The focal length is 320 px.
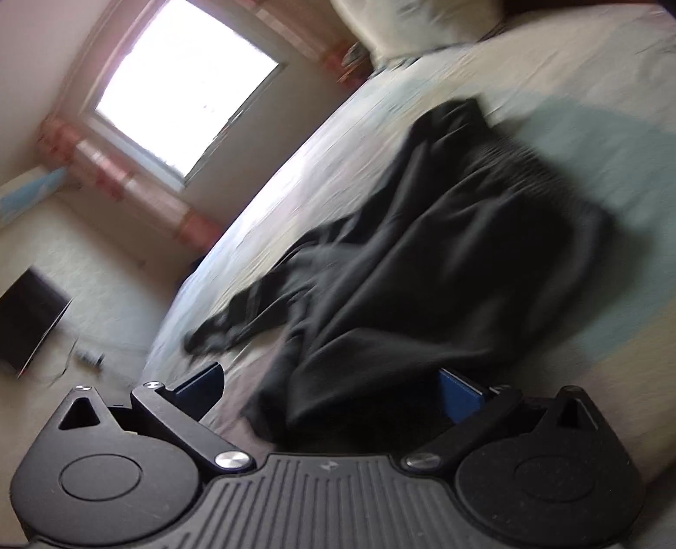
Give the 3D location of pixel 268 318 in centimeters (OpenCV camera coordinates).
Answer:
(-9.7, 6.1, 44.4)

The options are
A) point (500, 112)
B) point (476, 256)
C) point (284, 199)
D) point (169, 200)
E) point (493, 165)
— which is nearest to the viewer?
point (476, 256)

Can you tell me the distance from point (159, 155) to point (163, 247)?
2.802 feet

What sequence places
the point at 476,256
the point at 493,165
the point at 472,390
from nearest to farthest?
the point at 472,390, the point at 476,256, the point at 493,165

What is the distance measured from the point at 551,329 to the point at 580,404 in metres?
0.10

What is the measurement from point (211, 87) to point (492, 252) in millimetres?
2788

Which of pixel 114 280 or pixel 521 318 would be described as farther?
pixel 114 280

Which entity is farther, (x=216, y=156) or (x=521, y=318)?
(x=216, y=156)

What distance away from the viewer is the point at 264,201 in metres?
1.22

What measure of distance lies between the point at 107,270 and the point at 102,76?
1.81m

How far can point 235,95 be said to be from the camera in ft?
7.48

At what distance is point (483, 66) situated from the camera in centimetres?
42.3

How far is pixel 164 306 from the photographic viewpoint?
244.6 centimetres

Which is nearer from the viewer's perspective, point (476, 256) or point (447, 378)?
point (447, 378)

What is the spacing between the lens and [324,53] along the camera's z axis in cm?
195.4

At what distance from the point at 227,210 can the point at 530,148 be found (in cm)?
270.7

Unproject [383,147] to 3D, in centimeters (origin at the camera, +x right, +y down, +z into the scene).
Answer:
(7.9, -21.9, 52.7)

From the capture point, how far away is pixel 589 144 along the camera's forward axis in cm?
18.2

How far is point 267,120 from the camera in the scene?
2.31 meters

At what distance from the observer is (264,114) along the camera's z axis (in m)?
2.29

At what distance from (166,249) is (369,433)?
2971 millimetres

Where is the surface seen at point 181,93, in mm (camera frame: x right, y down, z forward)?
(-1304, -1558, 2209)

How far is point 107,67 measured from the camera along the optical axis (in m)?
1.89
